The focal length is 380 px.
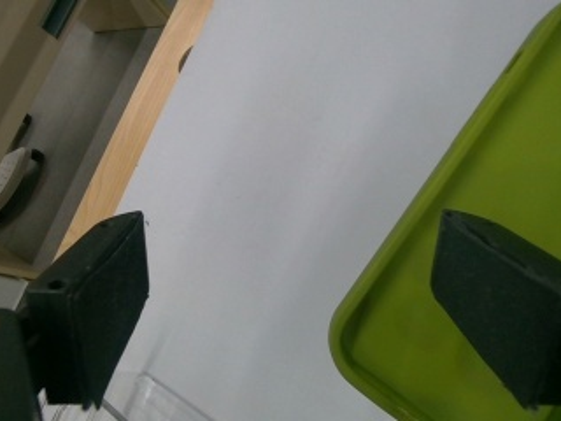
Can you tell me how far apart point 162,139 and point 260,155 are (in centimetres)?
12.4

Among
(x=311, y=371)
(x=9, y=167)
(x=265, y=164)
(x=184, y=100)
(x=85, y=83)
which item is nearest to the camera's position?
(x=311, y=371)

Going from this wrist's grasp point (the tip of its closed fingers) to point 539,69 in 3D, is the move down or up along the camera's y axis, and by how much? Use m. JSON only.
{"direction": "up", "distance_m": 0.056}

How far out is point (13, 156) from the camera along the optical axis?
1558mm

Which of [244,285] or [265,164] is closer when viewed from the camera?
[244,285]

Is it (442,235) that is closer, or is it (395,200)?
(442,235)

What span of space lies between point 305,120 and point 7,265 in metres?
1.360

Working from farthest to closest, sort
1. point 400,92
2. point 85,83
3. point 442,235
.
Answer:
point 85,83 > point 400,92 > point 442,235

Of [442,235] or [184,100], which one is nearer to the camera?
[442,235]

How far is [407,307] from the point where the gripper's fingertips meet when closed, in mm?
51

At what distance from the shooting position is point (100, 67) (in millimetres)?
1675

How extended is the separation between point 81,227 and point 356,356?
15.48 inches

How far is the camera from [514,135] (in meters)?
0.135

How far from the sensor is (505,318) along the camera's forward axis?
0.074m

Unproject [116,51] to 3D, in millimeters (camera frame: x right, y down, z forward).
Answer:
(-745, -721, 1659)

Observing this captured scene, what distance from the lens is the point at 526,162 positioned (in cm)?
13.5

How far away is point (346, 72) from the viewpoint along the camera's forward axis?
0.311 m

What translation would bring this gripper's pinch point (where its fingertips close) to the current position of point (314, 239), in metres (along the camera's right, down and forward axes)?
(0.023, 0.014, 0.160)

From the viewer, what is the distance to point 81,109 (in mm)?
1624

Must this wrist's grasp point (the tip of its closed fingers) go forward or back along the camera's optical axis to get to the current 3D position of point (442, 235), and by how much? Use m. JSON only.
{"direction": "back", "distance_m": 0.021}

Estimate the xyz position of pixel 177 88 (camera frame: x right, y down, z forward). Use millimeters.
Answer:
(-110, -131, 398)

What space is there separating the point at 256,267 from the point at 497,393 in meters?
0.181

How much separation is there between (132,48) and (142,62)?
0.466 feet

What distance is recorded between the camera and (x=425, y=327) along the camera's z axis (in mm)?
129

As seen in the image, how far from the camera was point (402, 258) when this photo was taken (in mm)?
130

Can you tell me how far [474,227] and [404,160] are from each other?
0.616 ft

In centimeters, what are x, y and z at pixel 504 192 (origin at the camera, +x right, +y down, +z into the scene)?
(7.5, -0.6, 13.4)
